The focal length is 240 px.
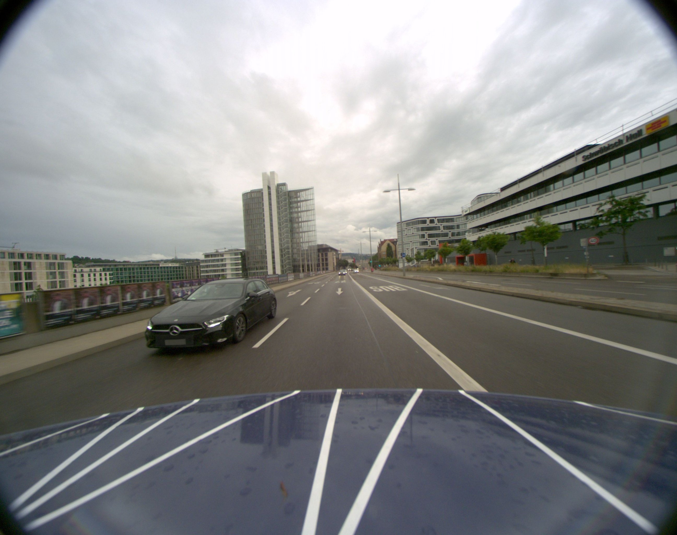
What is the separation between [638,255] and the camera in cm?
3296

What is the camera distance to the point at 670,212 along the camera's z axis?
3262 centimetres

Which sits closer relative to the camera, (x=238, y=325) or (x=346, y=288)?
(x=238, y=325)

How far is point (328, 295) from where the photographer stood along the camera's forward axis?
15554mm

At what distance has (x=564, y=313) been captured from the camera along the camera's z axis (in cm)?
706

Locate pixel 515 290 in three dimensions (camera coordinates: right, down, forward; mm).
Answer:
(8162, 944, 11058)

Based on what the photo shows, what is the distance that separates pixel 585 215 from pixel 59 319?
194ft

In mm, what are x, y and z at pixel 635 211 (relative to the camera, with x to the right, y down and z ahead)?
(36509, -7250, 29367)

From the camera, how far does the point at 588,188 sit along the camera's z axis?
36.9m

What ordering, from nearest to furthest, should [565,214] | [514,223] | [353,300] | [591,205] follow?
[353,300], [591,205], [565,214], [514,223]

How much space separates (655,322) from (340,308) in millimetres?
8292

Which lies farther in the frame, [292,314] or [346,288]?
[346,288]

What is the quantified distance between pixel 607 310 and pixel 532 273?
69.5 ft

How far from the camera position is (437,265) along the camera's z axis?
168 feet

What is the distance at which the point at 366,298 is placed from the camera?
38.6ft

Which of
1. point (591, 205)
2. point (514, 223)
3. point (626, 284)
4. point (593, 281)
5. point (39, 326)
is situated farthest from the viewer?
point (514, 223)

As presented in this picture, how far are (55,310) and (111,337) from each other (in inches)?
48.5

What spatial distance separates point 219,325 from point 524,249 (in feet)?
218

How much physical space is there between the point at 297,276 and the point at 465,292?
84.1ft

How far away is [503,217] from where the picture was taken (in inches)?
2415

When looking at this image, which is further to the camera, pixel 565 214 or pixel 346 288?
pixel 565 214

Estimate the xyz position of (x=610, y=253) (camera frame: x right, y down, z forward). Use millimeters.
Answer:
(41529, -2492, 36512)

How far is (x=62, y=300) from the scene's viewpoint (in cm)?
573
